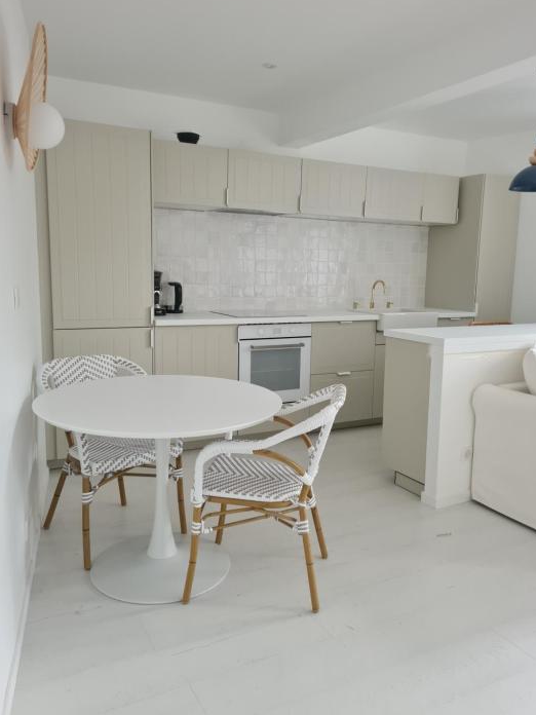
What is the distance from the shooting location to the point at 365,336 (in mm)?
4425

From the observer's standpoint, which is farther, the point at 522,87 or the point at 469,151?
the point at 469,151

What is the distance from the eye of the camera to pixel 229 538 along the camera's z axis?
2665 millimetres

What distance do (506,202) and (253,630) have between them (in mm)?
4264

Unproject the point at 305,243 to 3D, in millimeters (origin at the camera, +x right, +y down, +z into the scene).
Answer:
(326, -985, 4749)

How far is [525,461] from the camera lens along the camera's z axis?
2.81 metres

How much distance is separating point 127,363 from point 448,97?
2328 millimetres

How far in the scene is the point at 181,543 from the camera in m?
2.55

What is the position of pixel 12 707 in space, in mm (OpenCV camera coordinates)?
(-742, 1016, 1637)

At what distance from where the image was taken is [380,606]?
2.15 metres

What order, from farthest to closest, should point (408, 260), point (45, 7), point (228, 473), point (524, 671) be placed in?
point (408, 260) > point (45, 7) > point (228, 473) > point (524, 671)

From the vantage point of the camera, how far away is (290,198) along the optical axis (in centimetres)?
423

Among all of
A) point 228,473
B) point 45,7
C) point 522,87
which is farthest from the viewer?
point 522,87

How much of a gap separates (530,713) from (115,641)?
1340mm

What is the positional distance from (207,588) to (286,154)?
3.52m

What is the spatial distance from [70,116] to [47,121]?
6.69 ft

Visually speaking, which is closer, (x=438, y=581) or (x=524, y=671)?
(x=524, y=671)

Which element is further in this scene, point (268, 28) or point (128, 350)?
point (128, 350)

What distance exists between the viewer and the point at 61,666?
71.4 inches

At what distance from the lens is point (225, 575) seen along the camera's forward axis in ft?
7.68

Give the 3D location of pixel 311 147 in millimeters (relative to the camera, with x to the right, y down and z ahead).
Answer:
(374, -1796, 4664)

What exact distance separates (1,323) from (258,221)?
3.05m

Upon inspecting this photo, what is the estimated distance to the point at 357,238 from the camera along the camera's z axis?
16.4 ft
